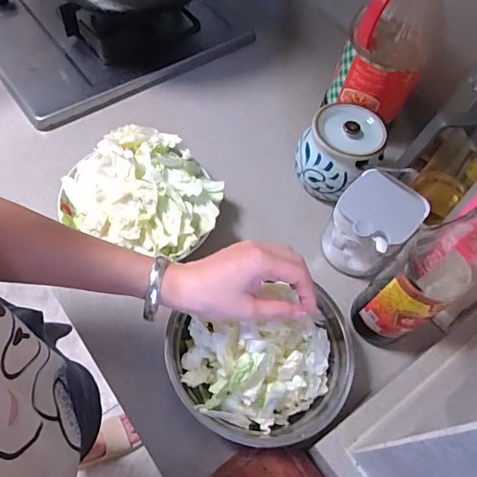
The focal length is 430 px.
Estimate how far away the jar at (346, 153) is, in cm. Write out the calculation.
Opposite edges: (366, 109), (309, 194)
Physical span ≈ 13.3 cm
Apparent span = √((366 − 309)² + (194 − 109)²) = 102 px
Depth = focal length × physical span ÷ apparent span = 430 × 13.3 ÷ 102 = 56.1 cm
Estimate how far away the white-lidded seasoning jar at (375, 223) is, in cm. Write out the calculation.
Opposite edges: (404, 183), (331, 266)
Physical span ≈ 13.1 cm
Apparent span = √((404 − 331)² + (266 − 183)²) = 111 px
Depth = focal length × physical span ÷ apparent span = 430 × 13.1 ÷ 111 = 50.7 cm
